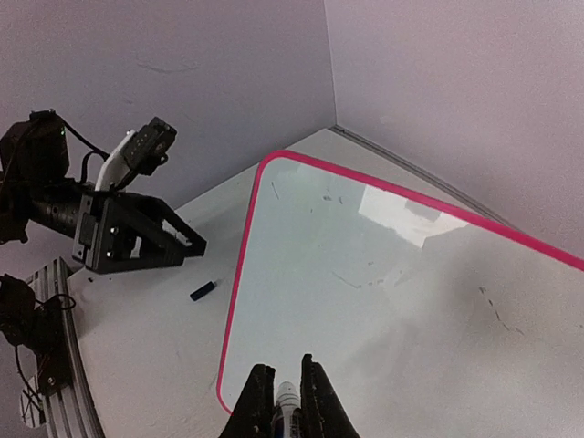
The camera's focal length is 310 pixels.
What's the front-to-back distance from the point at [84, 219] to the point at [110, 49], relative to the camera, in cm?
19.4 cm
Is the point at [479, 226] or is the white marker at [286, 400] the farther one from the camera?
the point at [479, 226]
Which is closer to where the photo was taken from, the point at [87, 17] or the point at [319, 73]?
the point at [87, 17]
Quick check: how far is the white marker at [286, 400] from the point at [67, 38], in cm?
57.8 cm
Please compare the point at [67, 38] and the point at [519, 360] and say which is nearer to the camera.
the point at [519, 360]
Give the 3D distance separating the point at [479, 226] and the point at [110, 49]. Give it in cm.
57.1 cm
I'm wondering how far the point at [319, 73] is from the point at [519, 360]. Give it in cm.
72.0 cm
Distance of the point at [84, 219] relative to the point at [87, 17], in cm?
39.1 cm
